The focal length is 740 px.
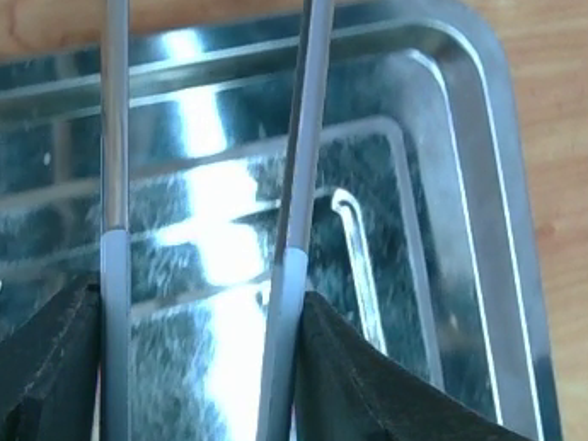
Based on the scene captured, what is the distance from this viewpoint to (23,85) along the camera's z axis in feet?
0.701

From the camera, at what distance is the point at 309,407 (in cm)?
10.8

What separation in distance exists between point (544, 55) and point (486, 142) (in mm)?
46

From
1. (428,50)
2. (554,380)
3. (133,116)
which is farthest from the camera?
(554,380)

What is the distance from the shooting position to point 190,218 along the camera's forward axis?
246 mm

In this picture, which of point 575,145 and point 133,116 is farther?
point 575,145

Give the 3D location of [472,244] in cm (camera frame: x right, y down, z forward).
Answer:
(6.6, 0.9, 28.5)

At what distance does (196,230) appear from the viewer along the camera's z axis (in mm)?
247

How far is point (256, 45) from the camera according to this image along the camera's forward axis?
241 mm

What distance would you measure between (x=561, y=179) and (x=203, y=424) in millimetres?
167

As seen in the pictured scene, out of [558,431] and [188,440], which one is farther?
[558,431]

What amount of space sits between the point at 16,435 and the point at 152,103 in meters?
0.179

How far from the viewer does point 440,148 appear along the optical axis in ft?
0.910

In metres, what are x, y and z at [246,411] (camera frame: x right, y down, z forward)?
(-0.017, 0.067, 0.258)

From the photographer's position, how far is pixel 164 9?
23.8 cm

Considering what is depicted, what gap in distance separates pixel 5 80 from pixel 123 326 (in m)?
0.118

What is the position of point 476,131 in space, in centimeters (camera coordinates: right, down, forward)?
(6.5, -3.2, 27.6)

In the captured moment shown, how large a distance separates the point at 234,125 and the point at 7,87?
0.075 metres

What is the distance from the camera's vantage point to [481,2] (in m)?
0.281

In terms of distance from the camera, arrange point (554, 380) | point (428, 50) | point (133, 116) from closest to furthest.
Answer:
1. point (133, 116)
2. point (428, 50)
3. point (554, 380)

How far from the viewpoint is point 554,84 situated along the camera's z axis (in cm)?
29.5

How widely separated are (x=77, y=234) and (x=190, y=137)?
0.161 ft

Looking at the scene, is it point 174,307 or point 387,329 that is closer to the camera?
point 174,307
